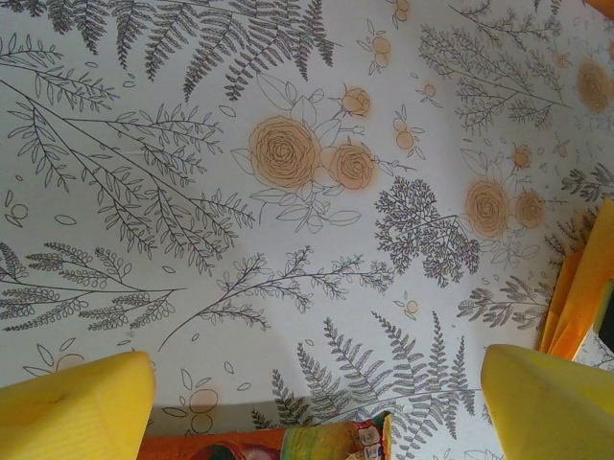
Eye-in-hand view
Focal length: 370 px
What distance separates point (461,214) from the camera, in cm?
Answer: 24.5
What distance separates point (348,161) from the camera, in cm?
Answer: 21.6
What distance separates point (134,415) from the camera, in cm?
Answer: 8.6
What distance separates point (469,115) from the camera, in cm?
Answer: 25.7
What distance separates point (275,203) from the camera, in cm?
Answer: 19.6
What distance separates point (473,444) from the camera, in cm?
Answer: 23.1
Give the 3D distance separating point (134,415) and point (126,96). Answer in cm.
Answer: 14.4
